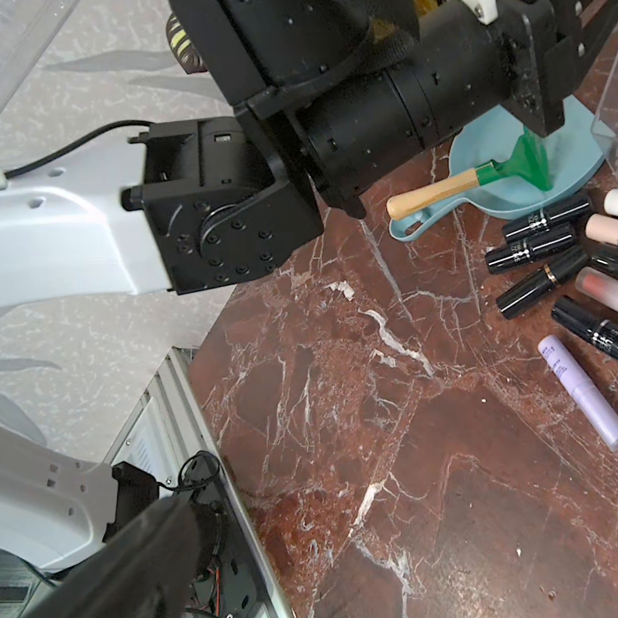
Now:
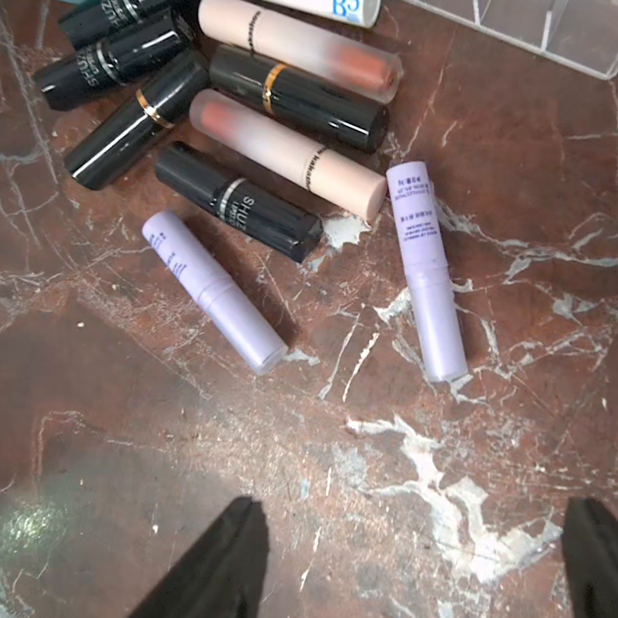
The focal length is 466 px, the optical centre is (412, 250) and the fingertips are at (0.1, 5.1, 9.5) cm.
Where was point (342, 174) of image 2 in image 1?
out of view
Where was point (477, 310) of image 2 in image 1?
out of view
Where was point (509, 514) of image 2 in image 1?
out of view
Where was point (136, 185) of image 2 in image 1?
[529, 320]
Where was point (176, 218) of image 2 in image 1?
[559, 340]
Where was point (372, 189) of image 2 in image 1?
out of view
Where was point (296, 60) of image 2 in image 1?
out of view
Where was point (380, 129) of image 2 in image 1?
out of view
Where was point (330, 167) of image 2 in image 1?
out of view
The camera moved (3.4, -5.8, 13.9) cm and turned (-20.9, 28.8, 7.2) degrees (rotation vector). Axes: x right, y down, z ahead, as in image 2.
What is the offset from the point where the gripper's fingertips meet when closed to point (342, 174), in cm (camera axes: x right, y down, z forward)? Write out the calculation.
In image 1: out of view, so can't triangulate
Depth by eye ~ 19.0 cm
Right of the camera ~ -2.8 cm
Down from the camera ~ -2.9 cm
Offset = (right, down, depth) - fingertips = (-2.8, -2.9, 19.0) - (0.1, 5.1, 9.5) = (-2.9, -8.0, 9.5) cm
Between the fingers? no
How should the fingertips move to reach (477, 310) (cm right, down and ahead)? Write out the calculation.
In image 1: out of view, so can't triangulate
Depth by eye ~ 19.4 cm
Right of the camera ~ 2.7 cm
Down from the camera ~ 2.3 cm
Offset = (right, down, depth) - fingertips = (2.7, 2.3, 19.4) - (0.1, 5.1, 9.5) = (2.6, -2.8, 9.9) cm
Between the fingers? no
